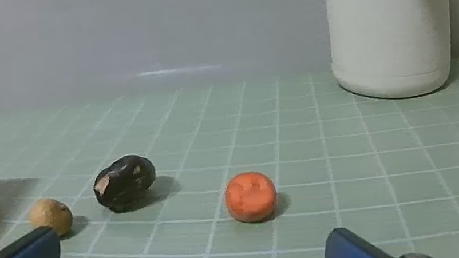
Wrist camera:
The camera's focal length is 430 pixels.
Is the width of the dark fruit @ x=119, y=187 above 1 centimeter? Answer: yes
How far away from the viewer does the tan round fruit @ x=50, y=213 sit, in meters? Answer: 0.259 meters
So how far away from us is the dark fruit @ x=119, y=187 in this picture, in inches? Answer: 10.8 inches
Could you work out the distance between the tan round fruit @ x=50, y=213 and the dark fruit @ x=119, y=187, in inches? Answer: 1.9 inches
